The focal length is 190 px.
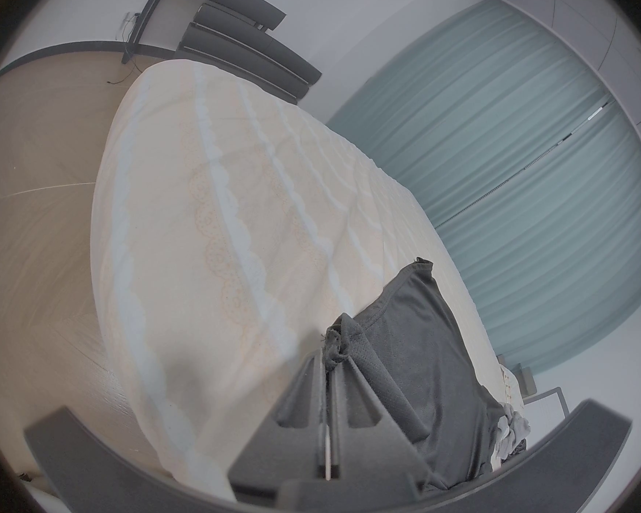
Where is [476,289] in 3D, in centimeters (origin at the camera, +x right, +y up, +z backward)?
(125.4, -26.3, -123.4)

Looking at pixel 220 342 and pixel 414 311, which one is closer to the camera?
pixel 220 342

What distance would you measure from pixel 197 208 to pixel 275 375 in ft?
0.390

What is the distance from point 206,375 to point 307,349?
0.213 ft

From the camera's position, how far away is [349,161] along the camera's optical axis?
43.2 cm

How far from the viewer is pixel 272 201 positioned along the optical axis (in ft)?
0.551

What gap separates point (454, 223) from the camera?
1.294 meters

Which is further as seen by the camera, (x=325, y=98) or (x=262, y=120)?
(x=325, y=98)

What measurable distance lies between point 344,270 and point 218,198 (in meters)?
0.133

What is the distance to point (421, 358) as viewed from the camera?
0.668 ft

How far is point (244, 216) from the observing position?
13.9 centimetres

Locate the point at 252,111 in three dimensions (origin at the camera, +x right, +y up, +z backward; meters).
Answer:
(-0.102, 0.211, -0.228)

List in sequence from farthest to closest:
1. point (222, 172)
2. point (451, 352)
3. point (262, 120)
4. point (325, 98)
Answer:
point (325, 98), point (451, 352), point (262, 120), point (222, 172)

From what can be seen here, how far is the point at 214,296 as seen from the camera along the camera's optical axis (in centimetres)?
10.0

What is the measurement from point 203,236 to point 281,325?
77 mm

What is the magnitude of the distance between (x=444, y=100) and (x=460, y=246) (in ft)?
4.224

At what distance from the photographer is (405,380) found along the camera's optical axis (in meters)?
0.165

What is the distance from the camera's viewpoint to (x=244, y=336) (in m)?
0.099

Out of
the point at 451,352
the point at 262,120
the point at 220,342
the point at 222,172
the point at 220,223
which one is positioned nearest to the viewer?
the point at 220,342

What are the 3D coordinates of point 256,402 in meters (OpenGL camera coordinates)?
(-0.035, -0.078, -0.083)

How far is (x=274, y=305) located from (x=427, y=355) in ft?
0.736

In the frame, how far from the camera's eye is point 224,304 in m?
0.101

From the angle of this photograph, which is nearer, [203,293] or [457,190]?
[203,293]
